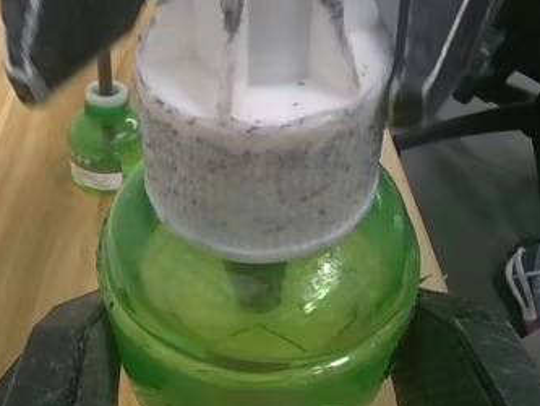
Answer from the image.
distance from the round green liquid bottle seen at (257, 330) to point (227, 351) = 0.4 cm
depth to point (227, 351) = 7.2 cm
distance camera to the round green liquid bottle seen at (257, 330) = 7.2 cm
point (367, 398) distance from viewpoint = 8.5 cm
